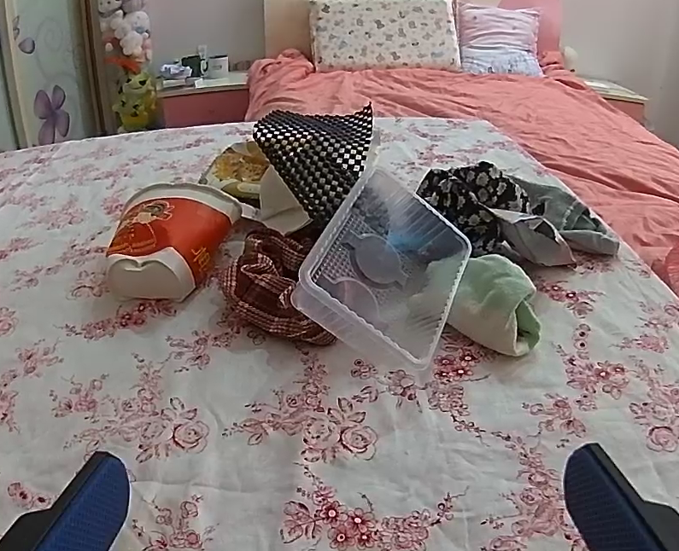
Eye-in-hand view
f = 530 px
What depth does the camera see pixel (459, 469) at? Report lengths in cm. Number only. 21.2
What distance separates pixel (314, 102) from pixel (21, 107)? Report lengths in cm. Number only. 110.8
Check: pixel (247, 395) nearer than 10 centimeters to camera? no
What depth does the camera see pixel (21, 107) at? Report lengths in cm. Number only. 164.8
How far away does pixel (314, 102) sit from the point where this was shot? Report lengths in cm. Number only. 177.5
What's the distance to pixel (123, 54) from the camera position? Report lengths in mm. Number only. 2208
